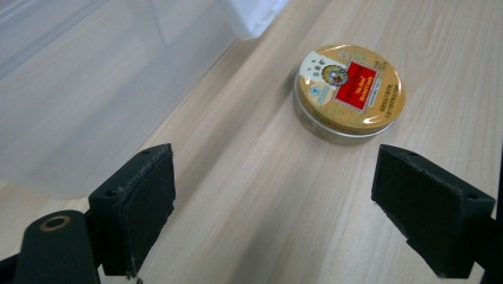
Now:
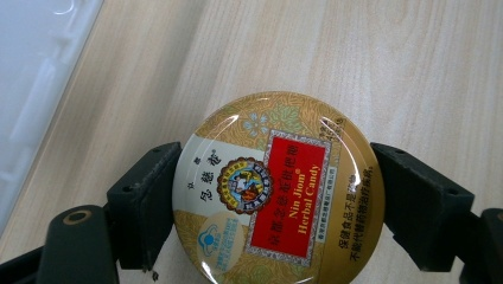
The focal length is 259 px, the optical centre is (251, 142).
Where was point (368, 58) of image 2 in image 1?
[404, 60]
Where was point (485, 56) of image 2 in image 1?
[475, 74]
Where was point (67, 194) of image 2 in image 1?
[227, 81]
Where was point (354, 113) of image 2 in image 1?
hidden
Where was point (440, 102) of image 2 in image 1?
[446, 89]
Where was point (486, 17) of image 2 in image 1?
[476, 57]
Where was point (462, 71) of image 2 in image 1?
[460, 78]
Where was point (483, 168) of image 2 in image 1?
[472, 126]
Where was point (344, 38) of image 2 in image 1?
[391, 49]
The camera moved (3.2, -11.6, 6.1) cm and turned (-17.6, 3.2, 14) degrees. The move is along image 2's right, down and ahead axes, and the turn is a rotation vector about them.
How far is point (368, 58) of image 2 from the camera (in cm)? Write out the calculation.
In image 1: (404, 60)
Lens distortion: small
Corrected for the turn = (404, 60) rotated by (17.6, -3.2, -14) degrees = (373, -77)
Parallax in y = -77 - 58 = -135 px
Pixels from centre = -77 - 142 = -219 px
Depth = (focal length * move down - pixels from centre * move ahead) / parallax = (259 * (-11.6) - (-219) * 6.1) / (-135) = (-3004.4 - (-1335.9)) / (-135) = -1668.5 / (-135) = 12.4 cm
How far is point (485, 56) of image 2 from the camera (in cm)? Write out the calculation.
In image 1: (475, 74)
Lens distortion: small
Corrected for the turn = (475, 74) rotated by (17.6, -3.2, -14) degrees = (452, -77)
Parallax in y = -77 - 56 = -133 px
Pixels from centre = -77 - 142 = -219 px
Depth = (focal length * move down - pixels from centre * move ahead) / parallax = (259 * (-11.6) - (-219) * 6.1) / (-133) = (-3004.4 - (-1335.9)) / (-133) = -1668.5 / (-133) = 12.5 cm
